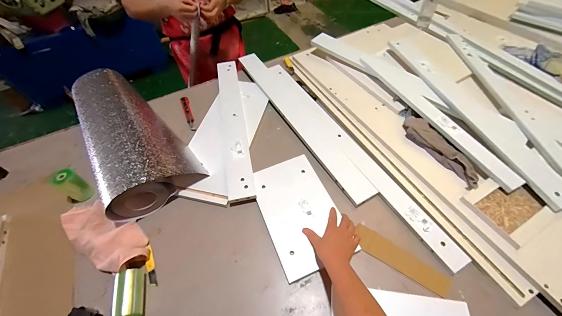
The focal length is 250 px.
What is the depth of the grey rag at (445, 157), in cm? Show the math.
Edge pixels: (404, 119), (478, 181)
True size: about 27.9 cm
Size in the image = sqrt((478 - 404)^2 + (181 - 119)^2) = 97 px
Depth = focal length * true size / size in the image = 250 * 27.9 / 97 = 71.9 cm
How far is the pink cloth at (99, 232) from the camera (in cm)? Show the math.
Edge pixels: (75, 206), (139, 266)
True size: about 23.5 cm
Size in the image = sqrt((139 - 75)^2 + (266 - 206)^2) = 88 px
Depth = focal length * true size / size in the image = 250 * 23.5 / 88 = 66.8 cm
